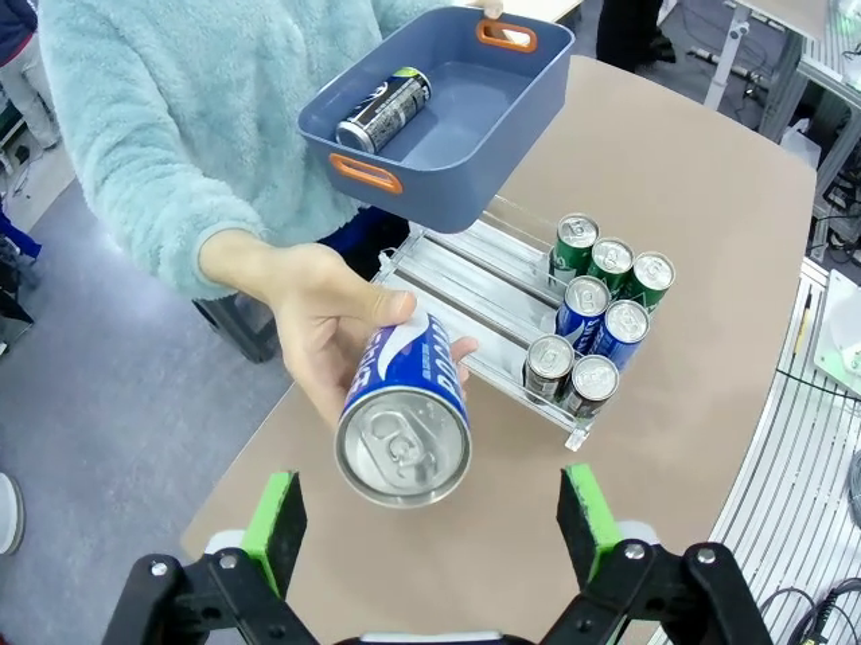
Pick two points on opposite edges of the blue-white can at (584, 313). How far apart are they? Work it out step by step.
Physical size ~ 4.8 cm
Edge pixels: (562, 304), (601, 320)
Apparent size = sqrt((601 - 562)**2 + (320 - 304)**2) = 42 px
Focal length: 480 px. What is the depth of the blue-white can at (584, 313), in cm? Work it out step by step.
Distance = focal length * physical size / apparent size = 480 * 4.8 / 42 = 54.9 cm
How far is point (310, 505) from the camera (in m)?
0.60
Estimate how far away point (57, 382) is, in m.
1.77
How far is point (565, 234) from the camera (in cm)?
56.1
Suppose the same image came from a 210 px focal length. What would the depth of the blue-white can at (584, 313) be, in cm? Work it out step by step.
Distance = focal length * physical size / apparent size = 210 * 4.8 / 42 = 24.0 cm
